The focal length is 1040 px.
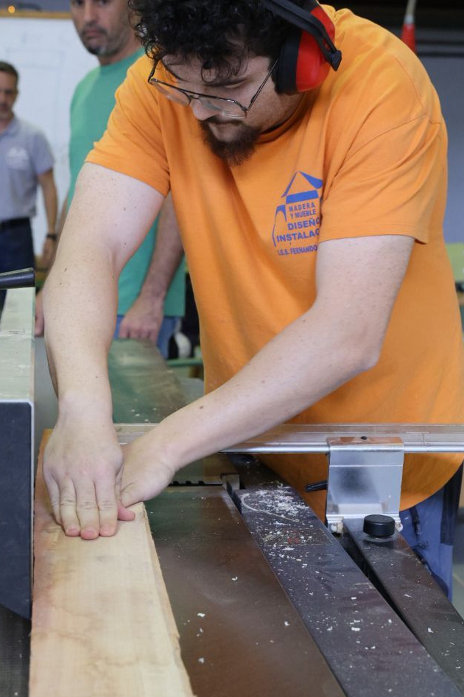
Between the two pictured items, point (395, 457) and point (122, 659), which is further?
point (395, 457)

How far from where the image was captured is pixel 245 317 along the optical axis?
159 cm

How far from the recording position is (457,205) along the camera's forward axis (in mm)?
13158

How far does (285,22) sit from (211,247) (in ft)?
1.37

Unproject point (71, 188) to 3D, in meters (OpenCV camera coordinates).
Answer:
(-0.47, -0.46, 3.02)

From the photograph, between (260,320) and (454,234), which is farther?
(454,234)

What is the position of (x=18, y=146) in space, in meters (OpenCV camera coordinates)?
(-1.17, -1.10, 5.70)

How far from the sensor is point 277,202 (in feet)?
4.83

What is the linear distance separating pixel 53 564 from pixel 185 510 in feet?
1.11

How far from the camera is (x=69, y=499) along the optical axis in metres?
1.24

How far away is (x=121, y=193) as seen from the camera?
161 centimetres

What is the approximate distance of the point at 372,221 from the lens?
131 cm

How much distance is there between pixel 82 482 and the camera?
1.24 m

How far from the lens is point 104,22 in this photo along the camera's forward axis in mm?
3329

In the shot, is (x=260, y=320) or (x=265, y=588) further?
(x=260, y=320)

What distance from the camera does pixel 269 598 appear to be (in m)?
1.13

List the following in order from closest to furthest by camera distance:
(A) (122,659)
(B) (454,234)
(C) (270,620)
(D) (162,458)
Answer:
1. (A) (122,659)
2. (C) (270,620)
3. (D) (162,458)
4. (B) (454,234)

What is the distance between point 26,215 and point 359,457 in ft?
15.3

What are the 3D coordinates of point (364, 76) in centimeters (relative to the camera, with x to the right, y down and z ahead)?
(18, -36, 139)

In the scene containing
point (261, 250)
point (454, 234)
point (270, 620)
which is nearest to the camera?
point (270, 620)

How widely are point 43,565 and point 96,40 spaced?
2.56 m

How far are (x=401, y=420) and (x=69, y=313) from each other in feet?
1.79

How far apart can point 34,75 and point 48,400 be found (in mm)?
4919
